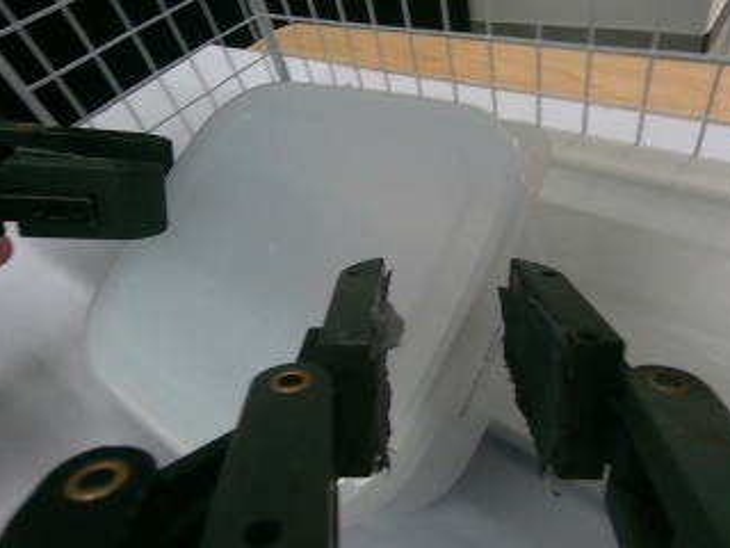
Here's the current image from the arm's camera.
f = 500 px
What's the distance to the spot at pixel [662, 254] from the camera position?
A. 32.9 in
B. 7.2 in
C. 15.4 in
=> B.
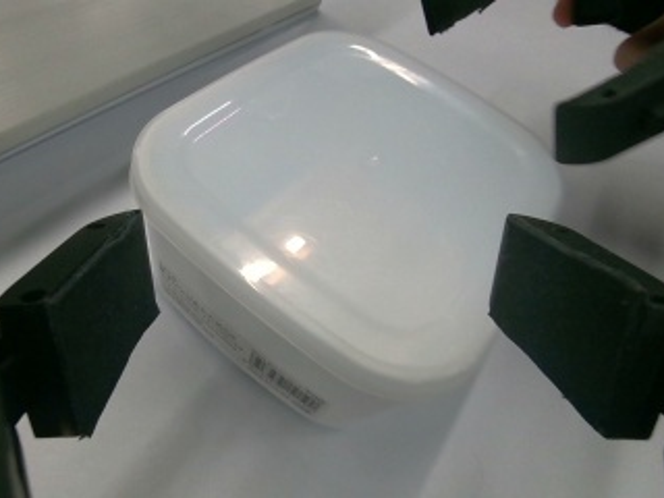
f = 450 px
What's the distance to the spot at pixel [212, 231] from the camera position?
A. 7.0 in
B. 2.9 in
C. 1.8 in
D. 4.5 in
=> D.
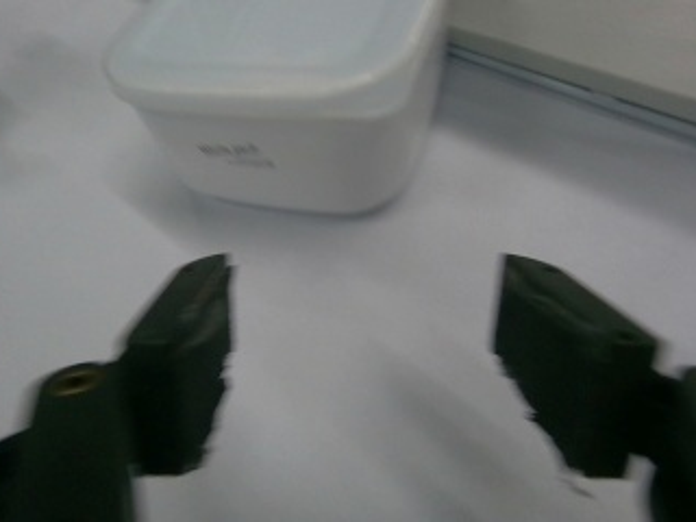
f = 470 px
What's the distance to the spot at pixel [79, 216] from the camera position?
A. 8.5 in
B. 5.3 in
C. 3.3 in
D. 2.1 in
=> A.
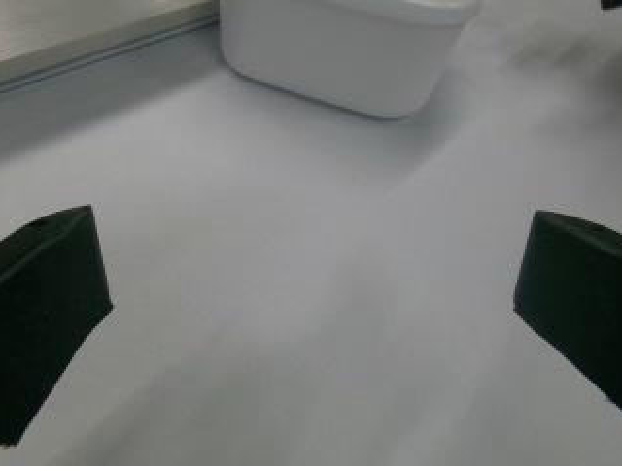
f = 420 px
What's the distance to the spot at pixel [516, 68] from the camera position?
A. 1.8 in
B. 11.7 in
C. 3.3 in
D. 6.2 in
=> B.
